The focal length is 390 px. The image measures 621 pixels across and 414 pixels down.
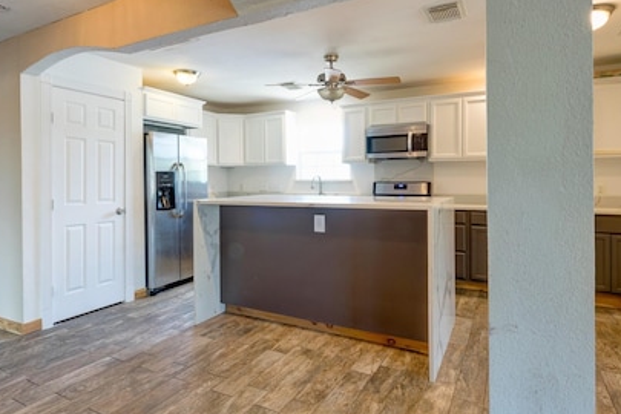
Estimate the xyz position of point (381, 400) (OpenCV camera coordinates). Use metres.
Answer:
(0.39, 1.07, 2.29)

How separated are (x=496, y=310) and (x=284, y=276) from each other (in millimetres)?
1994

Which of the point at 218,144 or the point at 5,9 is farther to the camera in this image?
the point at 218,144

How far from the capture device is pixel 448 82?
473 centimetres

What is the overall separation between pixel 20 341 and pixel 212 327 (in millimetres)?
1466

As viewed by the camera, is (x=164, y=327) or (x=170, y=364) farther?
(x=164, y=327)

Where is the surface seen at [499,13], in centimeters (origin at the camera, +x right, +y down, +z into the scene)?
(71, -74, 144)

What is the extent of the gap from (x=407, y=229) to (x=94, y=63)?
3.20 meters

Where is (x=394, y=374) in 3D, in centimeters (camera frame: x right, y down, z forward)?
(53, 105, 258)

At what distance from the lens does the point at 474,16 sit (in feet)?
9.19

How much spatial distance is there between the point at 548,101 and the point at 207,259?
2847mm

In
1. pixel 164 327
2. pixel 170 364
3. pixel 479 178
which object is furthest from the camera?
pixel 479 178

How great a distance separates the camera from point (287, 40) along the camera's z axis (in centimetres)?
320

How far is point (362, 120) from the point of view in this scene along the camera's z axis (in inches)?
196

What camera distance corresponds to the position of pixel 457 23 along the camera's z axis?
9.62ft

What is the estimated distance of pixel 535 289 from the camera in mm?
1476

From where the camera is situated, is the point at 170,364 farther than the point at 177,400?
Yes

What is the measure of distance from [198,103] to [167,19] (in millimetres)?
2700

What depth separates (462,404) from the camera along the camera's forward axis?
2.27 m

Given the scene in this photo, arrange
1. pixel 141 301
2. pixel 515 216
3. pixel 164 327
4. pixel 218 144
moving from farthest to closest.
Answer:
pixel 218 144 → pixel 141 301 → pixel 164 327 → pixel 515 216

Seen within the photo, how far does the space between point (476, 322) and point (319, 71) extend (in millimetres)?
2890

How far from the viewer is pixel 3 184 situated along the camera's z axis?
3.19m

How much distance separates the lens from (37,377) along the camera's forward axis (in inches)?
98.3
